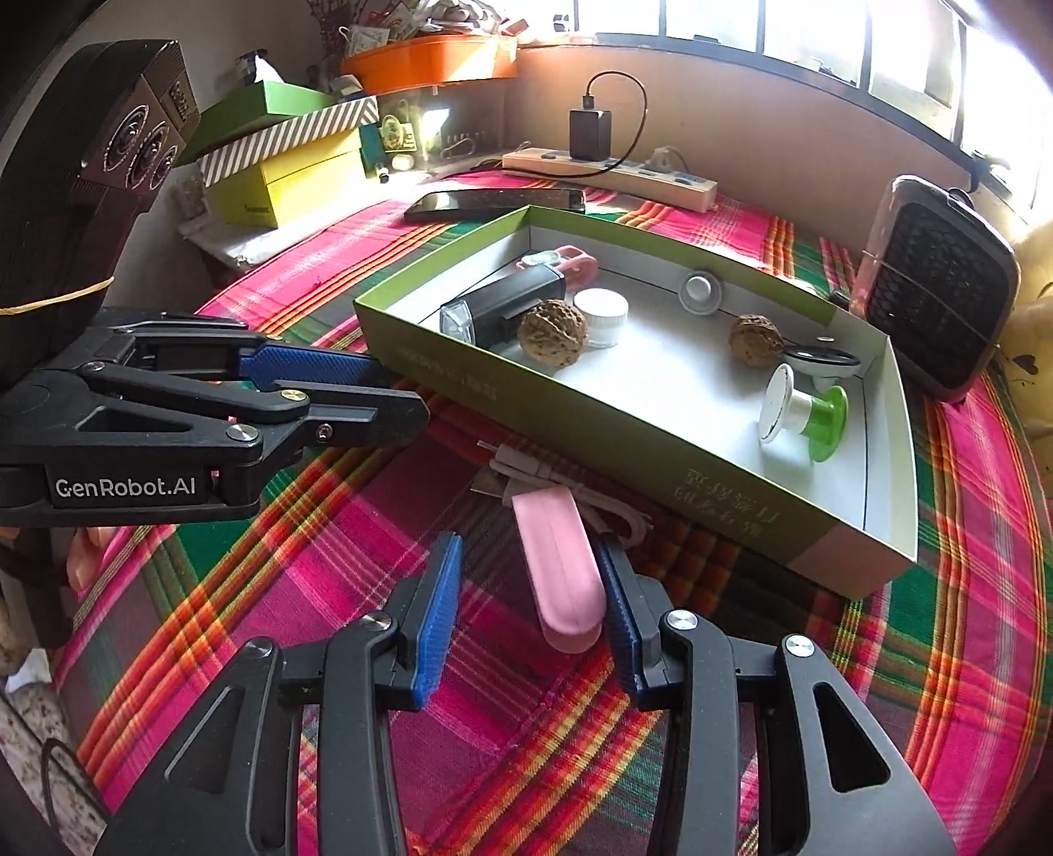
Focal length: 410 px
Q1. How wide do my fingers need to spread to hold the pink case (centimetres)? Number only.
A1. 1.8

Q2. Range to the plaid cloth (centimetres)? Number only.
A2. 12.2

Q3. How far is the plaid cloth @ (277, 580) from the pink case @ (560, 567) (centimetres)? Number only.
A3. 10.3

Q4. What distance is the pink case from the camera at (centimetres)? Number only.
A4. 10.4

